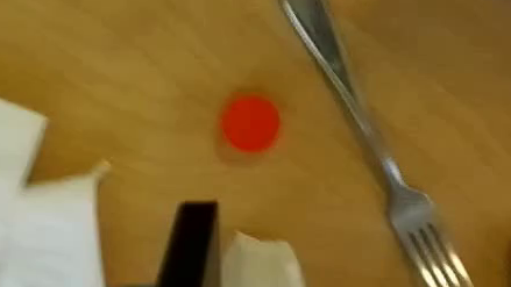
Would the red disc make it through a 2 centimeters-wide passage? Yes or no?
No.

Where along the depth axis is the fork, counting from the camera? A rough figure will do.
~50 centimeters.

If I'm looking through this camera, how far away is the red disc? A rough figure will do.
~47 centimeters.

